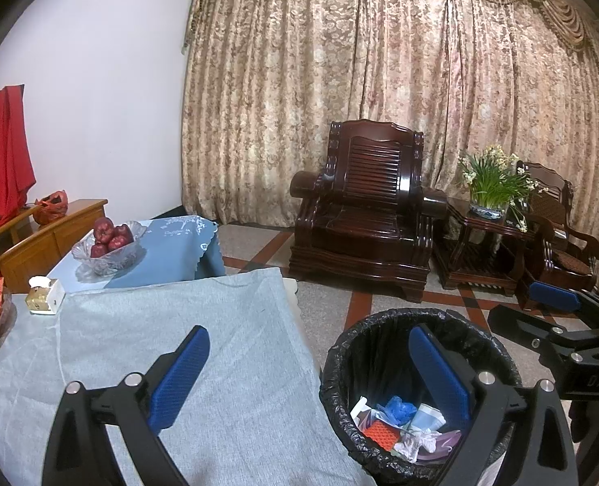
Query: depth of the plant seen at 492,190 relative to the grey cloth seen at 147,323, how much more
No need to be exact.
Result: 73 cm
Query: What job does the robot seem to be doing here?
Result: It seems to be clearing rubbish off the table into the bin.
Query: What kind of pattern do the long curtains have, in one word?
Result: Floral
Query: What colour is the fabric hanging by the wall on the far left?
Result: Bright red
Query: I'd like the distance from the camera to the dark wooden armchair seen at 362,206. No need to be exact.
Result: 174 cm
